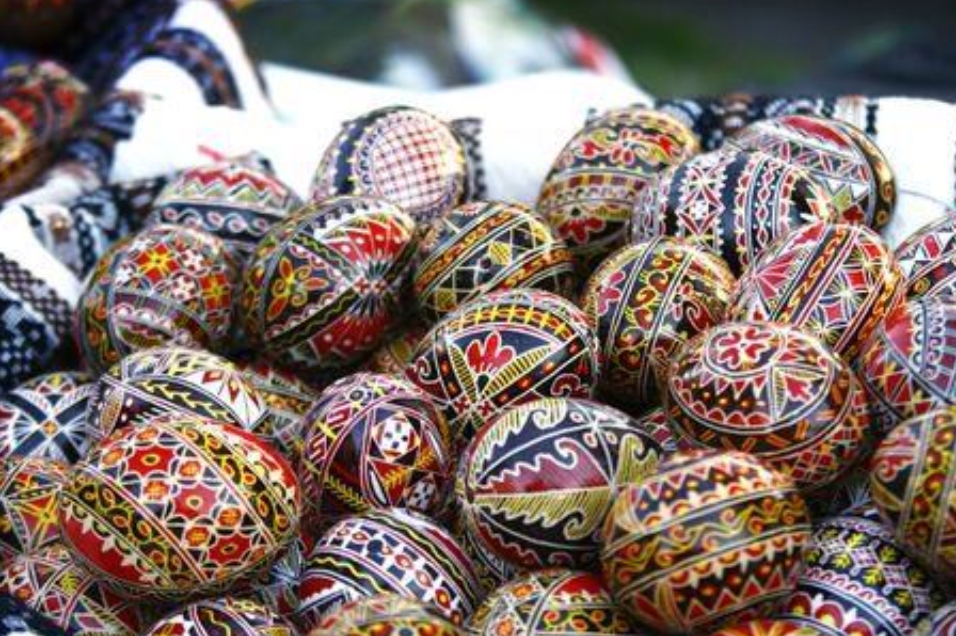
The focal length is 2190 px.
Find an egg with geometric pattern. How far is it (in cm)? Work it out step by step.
Location: (180, 509)
Opposite edges: (60, 515), (299, 500)
Size in the image = sqrt((299 - 60)^2 + (515 - 500)^2) = 239 px
True size: about 5.4 cm
Distance from the camera = focal length * true size / size in the image = 2190 * 5.4 / 239 = 49.5 cm
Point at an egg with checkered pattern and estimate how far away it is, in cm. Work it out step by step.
Location: (327, 284)
Opposite edges: (272, 361), (389, 201)
Size in the image = sqrt((389 - 272)^2 + (361 - 201)^2) = 198 px
True size: about 5.2 cm
Distance from the camera = focal length * true size / size in the image = 2190 * 5.2 / 198 = 57.5 cm
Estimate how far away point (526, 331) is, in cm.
52.9
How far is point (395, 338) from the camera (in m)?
0.59
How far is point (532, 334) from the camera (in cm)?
52.9
